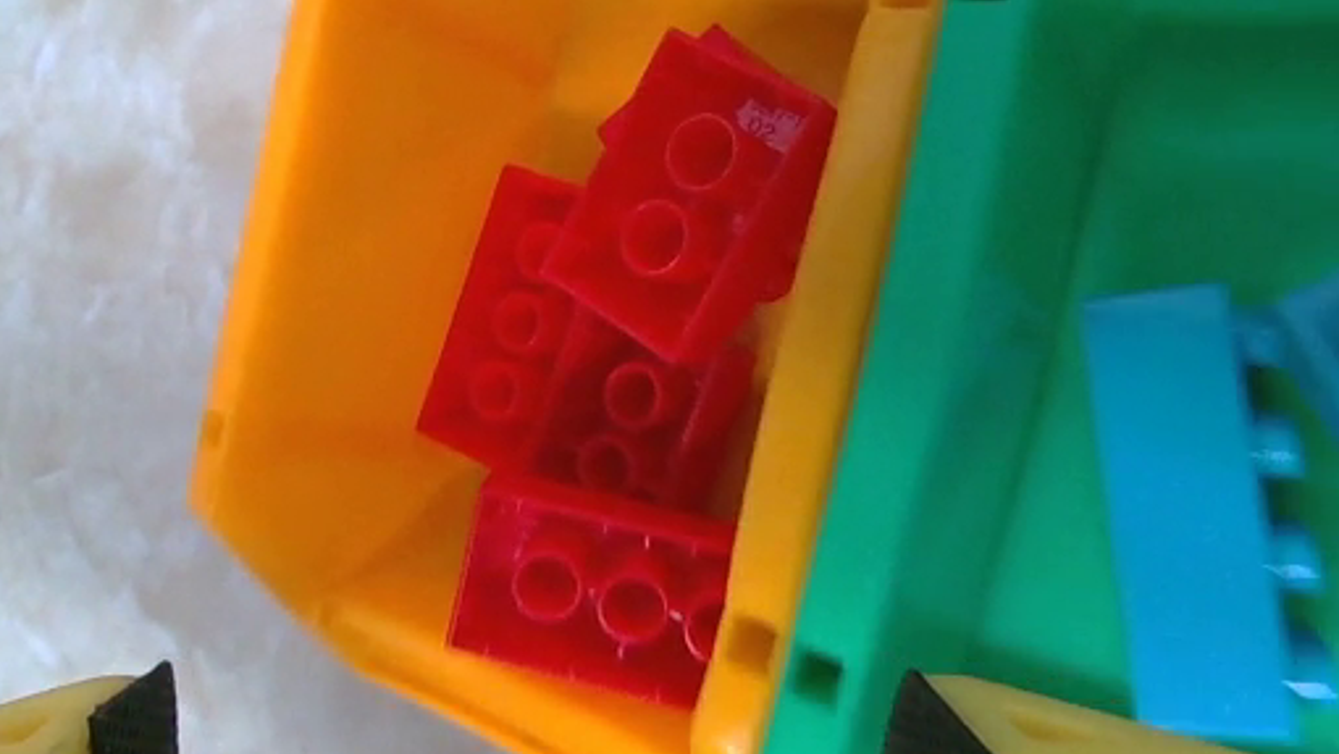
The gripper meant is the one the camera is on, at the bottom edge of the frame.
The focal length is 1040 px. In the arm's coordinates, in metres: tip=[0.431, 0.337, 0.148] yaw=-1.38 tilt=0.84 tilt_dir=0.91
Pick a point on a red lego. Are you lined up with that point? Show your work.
Red lego: pixel (594, 589)
Spot straight below the gripper: (758, 653)
Gap right in the picture: about -0.046 m
Gap up in the picture: about 0.004 m
Picture right, in the arm's axes = (cos(yaw), sin(yaw)) = (cos(-1.38), sin(-1.38)) = (0.190, -0.982)
Picture up, in the arm's axes = (-sin(yaw), cos(yaw)) = (0.982, 0.190)
Move = gap right * picture right + gap up * picture up = -0.046 * (0.190, -0.982) + 0.004 * (0.982, 0.190) = (-0.005, 0.046) m
New position = tip + move = (0.431, 0.337) + (-0.005, 0.046) = (0.426, 0.383) m
Distance to move = sqrt((-0.005)^2 + 0.046^2) = 0.046 m
Lined up (within 0.02 m)? 0.046 >= 0.02, so no
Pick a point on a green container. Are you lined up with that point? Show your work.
Green container: pixel (1143, 116)
Spot straight below the gripper: (758, 653)
Gap right in the picture: about 0.044 m
Gap up in the picture: about 0.086 m
Picture right, in the arm's axes = (cos(yaw), sin(yaw)) = (cos(-1.38), sin(-1.38)) = (0.190, -0.982)
Picture up, in the arm's axes = (-sin(yaw), cos(yaw)) = (0.982, 0.190)
Move = gap right * picture right + gap up * picture up = 0.044 * (0.190, -0.982) + 0.086 * (0.982, 0.190) = (0.093, -0.027) m
New position = tip + move = (0.431, 0.337) + (0.093, -0.027) = (0.524, 0.310) m
Distance to move = sqrt(0.093^2 + (-0.027)^2) = 0.097 m
Lined up (within 0.02 m)? 0.097 >= 0.02, so no
